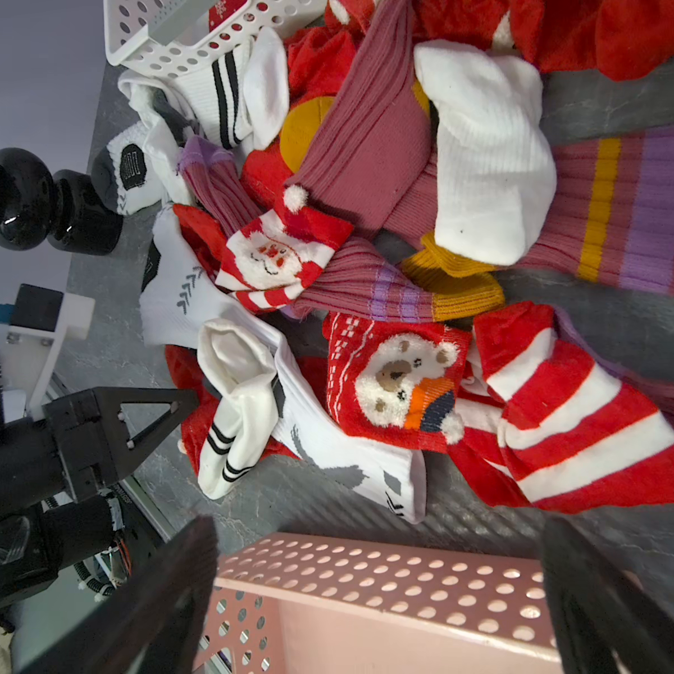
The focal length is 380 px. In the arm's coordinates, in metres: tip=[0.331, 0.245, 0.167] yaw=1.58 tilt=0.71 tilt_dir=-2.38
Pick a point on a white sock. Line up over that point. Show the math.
White sock: pixel (497, 167)
Going straight down, the gripper lands at: (496, 435)
Offset right in the image ≈ 0.002 m
Offset up in the image ≈ 0.135 m
Image right, in the arm's axes = (cos(yaw), sin(yaw)) = (cos(1.58), sin(1.58)) = (-0.009, 1.000)
Image up, in the arm's axes = (-sin(yaw), cos(yaw)) = (-1.000, -0.009)
Move = offset right * image right + offset up * image up = 0.002 * (-0.009, 1.000) + 0.135 * (-1.000, -0.009) = (-0.135, 0.001) m
Goal = tip + move = (0.331, 0.245) + (-0.135, 0.001) = (0.196, 0.246) m
Distance to move = sqrt((-0.135)^2 + 0.001^2) = 0.135 m
Lined up to begin with (within 0.02 m)? 0.135 >= 0.02, so no
